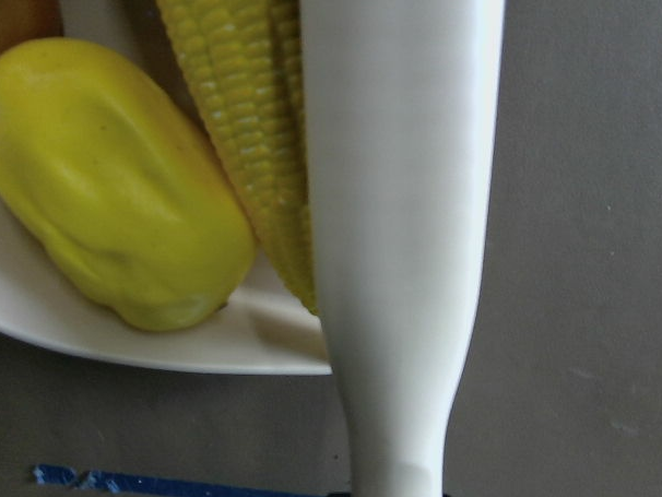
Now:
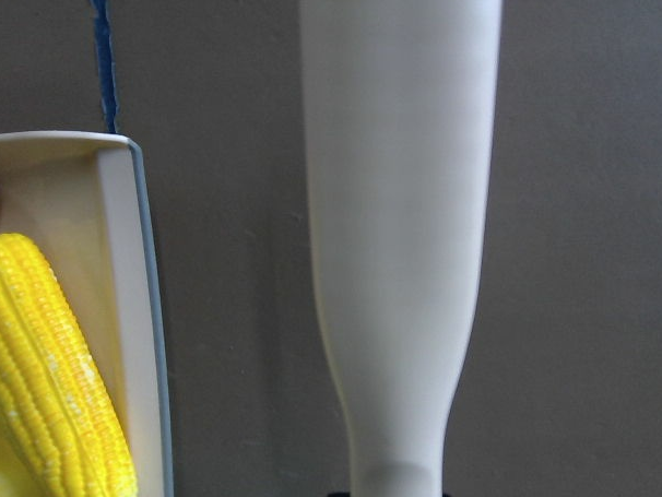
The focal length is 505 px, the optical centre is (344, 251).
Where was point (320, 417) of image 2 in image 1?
out of view
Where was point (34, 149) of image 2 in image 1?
out of view
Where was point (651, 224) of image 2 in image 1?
out of view
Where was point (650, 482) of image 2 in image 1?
out of view
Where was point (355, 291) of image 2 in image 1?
moved
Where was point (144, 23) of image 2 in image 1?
out of view
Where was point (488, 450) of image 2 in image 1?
out of view
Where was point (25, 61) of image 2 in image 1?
out of view
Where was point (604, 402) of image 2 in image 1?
out of view
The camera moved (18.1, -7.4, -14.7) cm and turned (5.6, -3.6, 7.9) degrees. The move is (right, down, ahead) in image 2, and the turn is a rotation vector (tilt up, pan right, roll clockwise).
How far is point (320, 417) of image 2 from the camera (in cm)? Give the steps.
Match in image 1: out of view, so can't triangulate
Estimated depth ≈ 33.7 cm
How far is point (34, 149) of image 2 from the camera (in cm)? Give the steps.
Match in image 1: out of view, so can't triangulate
Estimated depth ≈ 30.4 cm
